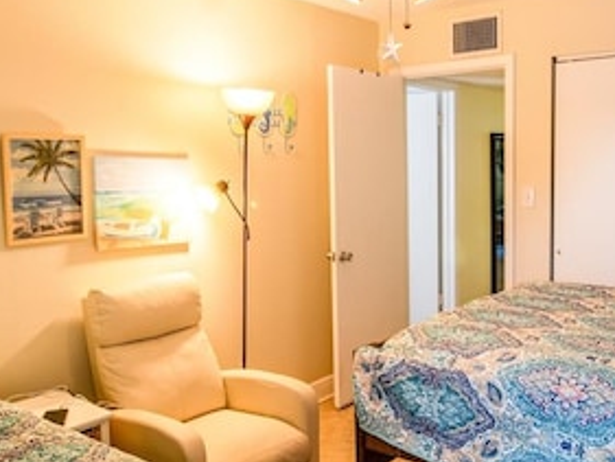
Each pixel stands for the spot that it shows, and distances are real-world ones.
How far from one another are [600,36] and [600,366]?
2.36 metres

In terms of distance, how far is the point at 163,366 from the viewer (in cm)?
274

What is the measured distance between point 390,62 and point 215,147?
5.30 ft

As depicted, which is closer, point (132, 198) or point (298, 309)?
point (132, 198)

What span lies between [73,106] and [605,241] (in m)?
2.89

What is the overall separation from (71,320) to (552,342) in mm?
1969

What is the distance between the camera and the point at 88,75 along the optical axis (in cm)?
286

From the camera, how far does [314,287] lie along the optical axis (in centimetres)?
399

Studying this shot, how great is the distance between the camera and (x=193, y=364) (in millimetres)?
2814

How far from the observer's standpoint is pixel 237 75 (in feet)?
11.4

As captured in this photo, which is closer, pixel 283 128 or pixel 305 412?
pixel 305 412

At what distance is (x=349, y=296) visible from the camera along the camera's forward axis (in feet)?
12.3

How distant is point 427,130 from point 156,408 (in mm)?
3597

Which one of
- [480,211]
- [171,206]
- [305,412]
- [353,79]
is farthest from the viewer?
[480,211]

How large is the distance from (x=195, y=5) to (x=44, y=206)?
1265mm

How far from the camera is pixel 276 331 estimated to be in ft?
12.4

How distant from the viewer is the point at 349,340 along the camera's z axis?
3.79m

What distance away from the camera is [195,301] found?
2.95m

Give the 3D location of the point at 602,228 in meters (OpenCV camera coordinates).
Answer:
(1.70, -0.01, 3.62)

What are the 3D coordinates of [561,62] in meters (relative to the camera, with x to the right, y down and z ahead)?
(1.48, -0.98, 3.69)

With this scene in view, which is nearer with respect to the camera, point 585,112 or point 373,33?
point 585,112

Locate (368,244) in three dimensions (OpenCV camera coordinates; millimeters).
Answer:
(380, 79, 3912)

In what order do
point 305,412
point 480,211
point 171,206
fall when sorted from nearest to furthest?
point 305,412 < point 171,206 < point 480,211
